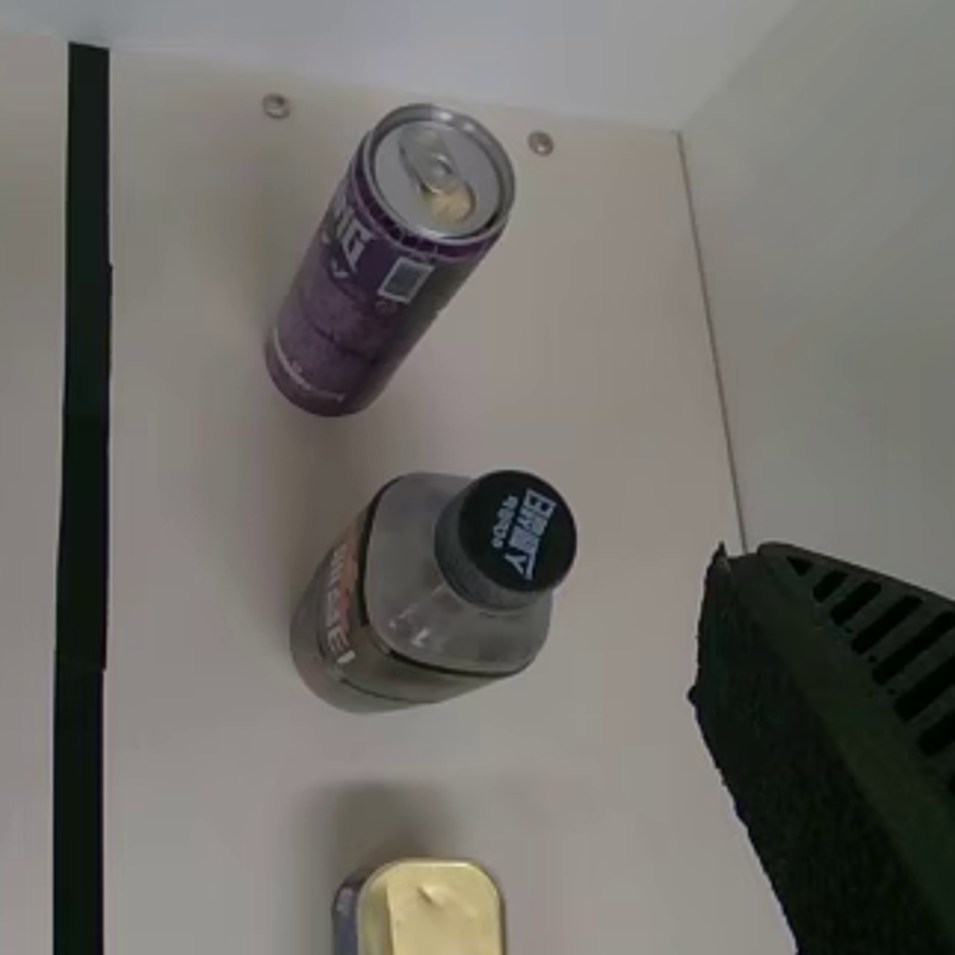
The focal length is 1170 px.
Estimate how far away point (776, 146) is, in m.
0.558
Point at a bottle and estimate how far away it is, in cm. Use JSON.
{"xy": [427, 598], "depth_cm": 36.0}
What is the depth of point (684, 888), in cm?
50.2
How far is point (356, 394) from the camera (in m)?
0.501
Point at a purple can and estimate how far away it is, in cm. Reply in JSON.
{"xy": [427, 190], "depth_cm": 38.9}
